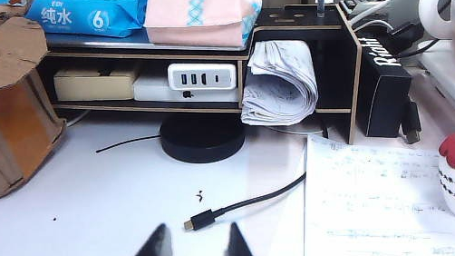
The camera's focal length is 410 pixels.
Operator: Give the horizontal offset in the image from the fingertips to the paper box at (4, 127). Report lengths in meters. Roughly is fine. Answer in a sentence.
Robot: To line the gripper up with the paper box at (4, 127), it needs to move 0.21 m left.
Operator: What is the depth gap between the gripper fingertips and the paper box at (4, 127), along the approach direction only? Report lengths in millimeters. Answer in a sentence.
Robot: The forward offset of the paper box at (4, 127) from the gripper's fingertips along the approach axis is 225 mm.
